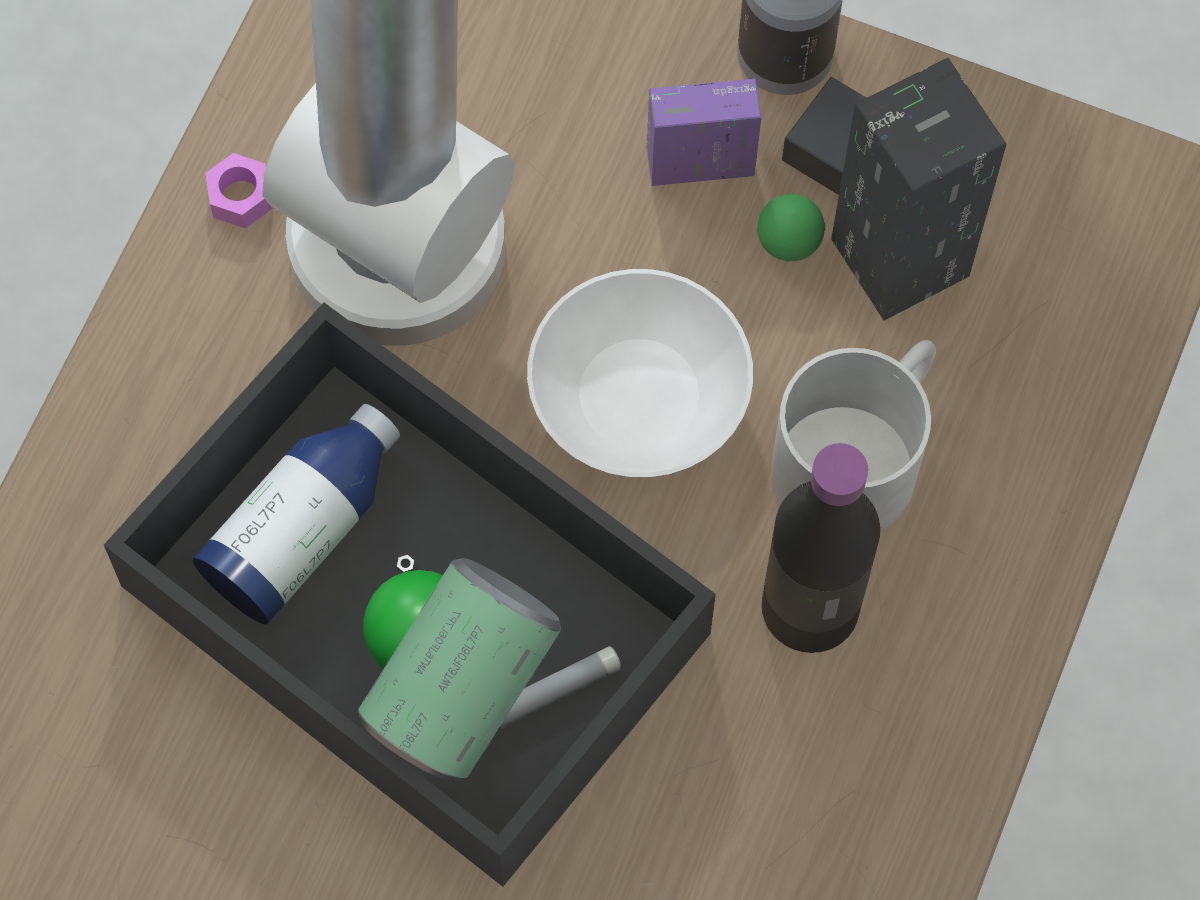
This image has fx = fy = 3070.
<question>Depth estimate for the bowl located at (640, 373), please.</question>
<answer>1.92 m</answer>
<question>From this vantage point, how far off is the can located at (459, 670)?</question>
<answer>1.73 m</answer>
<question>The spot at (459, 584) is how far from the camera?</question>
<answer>1.74 m</answer>
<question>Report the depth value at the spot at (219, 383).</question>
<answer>1.92 m</answer>
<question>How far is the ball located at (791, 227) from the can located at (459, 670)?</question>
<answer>0.38 m</answer>
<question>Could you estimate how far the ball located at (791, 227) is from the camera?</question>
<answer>1.92 m</answer>
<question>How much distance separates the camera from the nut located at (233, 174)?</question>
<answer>1.97 m</answer>
